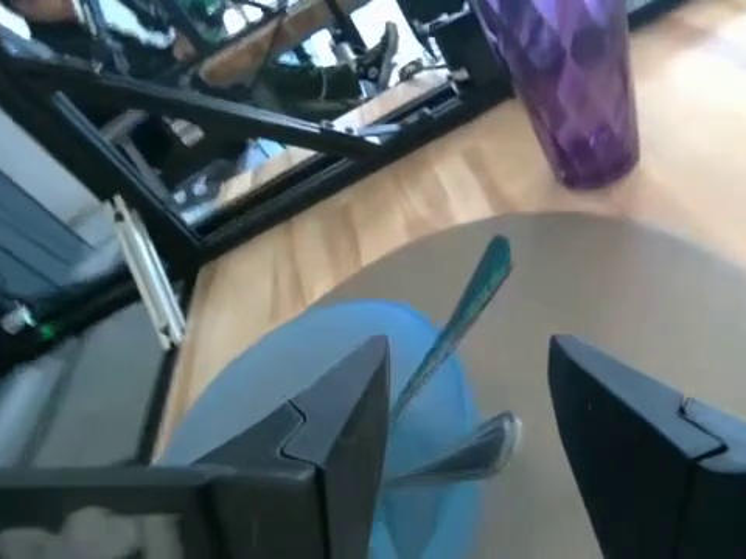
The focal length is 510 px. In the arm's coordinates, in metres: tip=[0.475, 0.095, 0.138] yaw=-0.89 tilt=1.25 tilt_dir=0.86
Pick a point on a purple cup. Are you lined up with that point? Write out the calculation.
Purple cup: at (566, 78)
Spot straight below the gripper: below the picture
Gap right in the picture ~ 0.049 m
Gap up in the picture ~ 0.236 m
Picture right, in the arm's axes = (cos(yaw), sin(yaw)) = (cos(-0.89), sin(-0.89)) = (0.629, -0.777)
Picture up, in the arm's axes = (-sin(yaw), cos(yaw)) = (0.777, 0.629)
Move = gap right * picture right + gap up * picture up = 0.049 * (0.629, -0.777) + 0.236 * (0.777, 0.629) = (0.214, 0.110) m
Goal = tip + move = (0.475, 0.095) + (0.214, 0.110) = (0.689, 0.205) m
Length of the move = sqrt(0.214**2 + 0.110**2) = 0.241 m
Lined up (within 0.02 m)? 0.241 >= 0.02, so no
